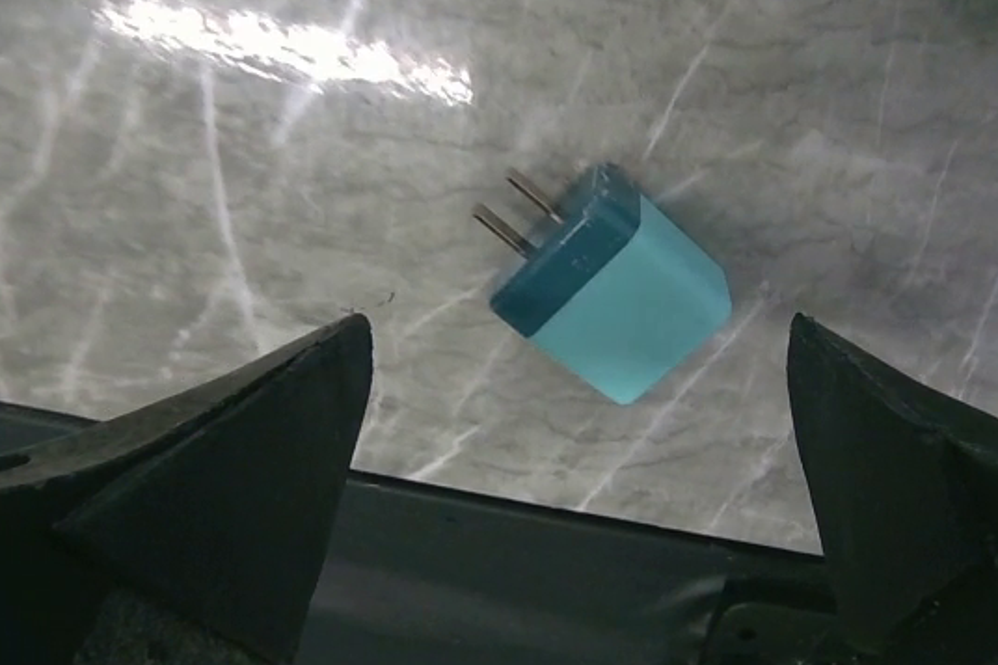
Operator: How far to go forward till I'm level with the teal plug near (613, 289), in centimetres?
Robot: The teal plug near (613, 289) is 1.8 cm ahead.
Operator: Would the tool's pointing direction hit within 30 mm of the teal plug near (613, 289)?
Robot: Yes.
